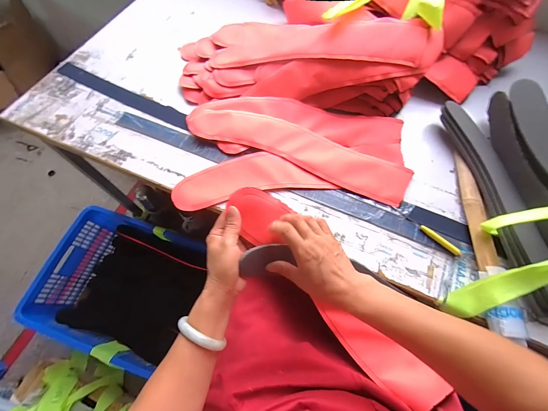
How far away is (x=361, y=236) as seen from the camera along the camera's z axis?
46.1 centimetres

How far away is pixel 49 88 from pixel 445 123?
2.941ft

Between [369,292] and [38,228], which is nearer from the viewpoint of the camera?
[369,292]

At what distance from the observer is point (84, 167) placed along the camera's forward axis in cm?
74.7

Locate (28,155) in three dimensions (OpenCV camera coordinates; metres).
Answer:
(-1.294, -0.263, 1.321)

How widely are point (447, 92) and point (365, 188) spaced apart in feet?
1.090

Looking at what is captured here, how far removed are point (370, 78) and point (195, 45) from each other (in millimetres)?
433

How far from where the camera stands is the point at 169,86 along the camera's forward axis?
606 millimetres

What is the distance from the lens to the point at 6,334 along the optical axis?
0.982 m

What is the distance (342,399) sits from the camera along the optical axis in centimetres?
33.5

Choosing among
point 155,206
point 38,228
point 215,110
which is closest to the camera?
point 215,110

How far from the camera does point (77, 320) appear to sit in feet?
2.703

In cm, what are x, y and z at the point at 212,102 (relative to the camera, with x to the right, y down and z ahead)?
(-13.8, -22.9, 56.0)

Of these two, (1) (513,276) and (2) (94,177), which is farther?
(2) (94,177)

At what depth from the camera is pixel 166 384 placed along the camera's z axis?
291mm

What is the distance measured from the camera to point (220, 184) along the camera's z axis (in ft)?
1.603

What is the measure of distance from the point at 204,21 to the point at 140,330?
1058mm

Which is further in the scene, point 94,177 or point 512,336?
point 94,177

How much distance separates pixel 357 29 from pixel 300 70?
13.8cm

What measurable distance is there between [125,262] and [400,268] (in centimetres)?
94.5

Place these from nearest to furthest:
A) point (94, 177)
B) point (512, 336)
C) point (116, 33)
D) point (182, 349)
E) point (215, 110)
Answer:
point (182, 349) < point (512, 336) < point (215, 110) < point (116, 33) < point (94, 177)

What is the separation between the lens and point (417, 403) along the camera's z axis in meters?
0.367

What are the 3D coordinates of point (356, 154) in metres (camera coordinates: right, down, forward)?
(0.170, -0.105, 0.516)
